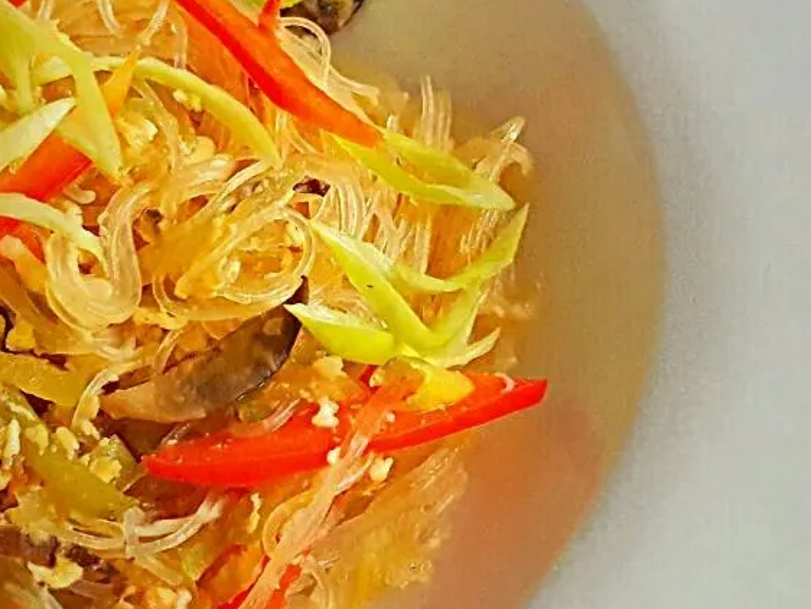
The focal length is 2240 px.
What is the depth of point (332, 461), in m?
0.329
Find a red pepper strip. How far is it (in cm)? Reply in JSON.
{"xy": [321, 442], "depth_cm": 32.7}
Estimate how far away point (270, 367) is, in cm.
33.0
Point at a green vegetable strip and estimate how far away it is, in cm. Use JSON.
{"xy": [42, 46], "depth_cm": 32.9}
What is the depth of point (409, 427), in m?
0.332
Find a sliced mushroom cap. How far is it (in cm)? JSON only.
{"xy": [214, 373], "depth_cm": 33.0}
